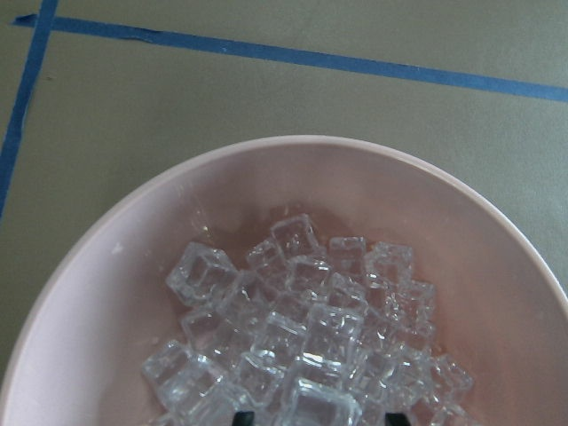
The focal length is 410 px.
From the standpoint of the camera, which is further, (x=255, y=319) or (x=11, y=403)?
(x=255, y=319)

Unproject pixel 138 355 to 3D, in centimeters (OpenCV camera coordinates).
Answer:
(-7.2, 7.0, 19.9)

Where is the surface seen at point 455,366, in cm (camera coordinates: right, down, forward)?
(8.4, 7.6, 20.3)

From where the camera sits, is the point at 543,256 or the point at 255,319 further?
the point at 543,256

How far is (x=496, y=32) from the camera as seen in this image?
0.285 m

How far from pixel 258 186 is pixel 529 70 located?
22.3 centimetres

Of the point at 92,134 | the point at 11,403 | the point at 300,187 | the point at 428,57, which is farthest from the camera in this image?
the point at 428,57

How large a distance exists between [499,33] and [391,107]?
0.099 metres

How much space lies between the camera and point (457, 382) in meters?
0.199

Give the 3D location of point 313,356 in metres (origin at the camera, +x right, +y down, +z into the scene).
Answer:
(0.013, 0.065, 0.185)

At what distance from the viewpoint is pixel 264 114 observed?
0.847 ft

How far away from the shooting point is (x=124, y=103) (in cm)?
25.2

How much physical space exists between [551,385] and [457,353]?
0.048m

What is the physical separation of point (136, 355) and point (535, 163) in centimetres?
26.6

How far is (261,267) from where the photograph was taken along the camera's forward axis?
0.674ft

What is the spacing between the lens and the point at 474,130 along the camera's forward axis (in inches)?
10.58

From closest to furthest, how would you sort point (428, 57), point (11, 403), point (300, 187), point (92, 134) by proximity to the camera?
1. point (11, 403)
2. point (300, 187)
3. point (92, 134)
4. point (428, 57)

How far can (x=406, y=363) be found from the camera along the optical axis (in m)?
0.196

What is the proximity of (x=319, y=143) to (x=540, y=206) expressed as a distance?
0.188 meters

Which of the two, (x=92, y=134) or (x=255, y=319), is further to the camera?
(x=92, y=134)

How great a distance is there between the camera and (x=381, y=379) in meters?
0.189

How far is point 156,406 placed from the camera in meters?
0.193

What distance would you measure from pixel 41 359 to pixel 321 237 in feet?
0.428
